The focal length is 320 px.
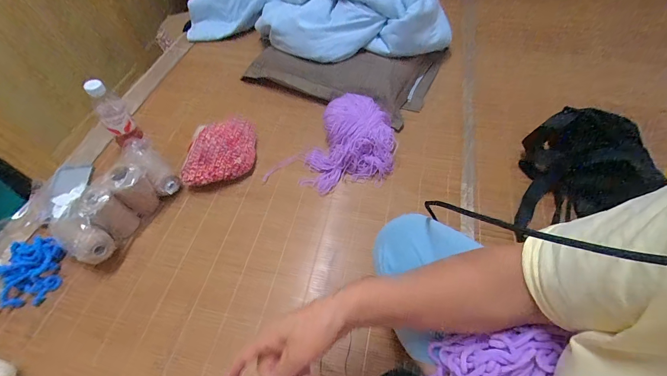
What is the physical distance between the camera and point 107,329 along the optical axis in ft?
1.798

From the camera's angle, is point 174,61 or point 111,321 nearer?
point 111,321

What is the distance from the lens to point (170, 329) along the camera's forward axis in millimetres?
535

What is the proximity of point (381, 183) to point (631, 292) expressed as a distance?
495 mm

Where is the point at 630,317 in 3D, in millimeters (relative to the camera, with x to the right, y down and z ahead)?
(216, 94, 228)

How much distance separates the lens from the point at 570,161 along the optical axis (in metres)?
0.660

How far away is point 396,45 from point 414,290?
67.8 centimetres

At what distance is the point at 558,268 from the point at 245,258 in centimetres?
49.5

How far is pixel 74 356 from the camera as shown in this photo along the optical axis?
0.524 meters

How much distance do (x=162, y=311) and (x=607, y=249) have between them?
2.015ft

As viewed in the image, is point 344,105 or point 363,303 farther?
point 344,105

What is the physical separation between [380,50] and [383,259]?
569 millimetres

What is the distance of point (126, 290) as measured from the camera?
0.582 metres

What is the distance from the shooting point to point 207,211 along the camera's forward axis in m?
0.652

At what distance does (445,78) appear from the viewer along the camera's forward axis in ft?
2.958

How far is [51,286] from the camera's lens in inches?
23.25

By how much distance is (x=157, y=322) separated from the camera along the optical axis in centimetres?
54.5

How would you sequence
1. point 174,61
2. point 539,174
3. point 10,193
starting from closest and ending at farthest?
1. point 539,174
2. point 174,61
3. point 10,193

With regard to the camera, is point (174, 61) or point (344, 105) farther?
point (174, 61)

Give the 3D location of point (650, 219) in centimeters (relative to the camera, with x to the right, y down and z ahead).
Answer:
(23.2, 2.3, 22.8)

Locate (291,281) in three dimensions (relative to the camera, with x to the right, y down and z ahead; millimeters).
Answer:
(-74, 167, 568)

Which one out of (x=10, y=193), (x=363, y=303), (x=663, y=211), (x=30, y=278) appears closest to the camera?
(x=663, y=211)
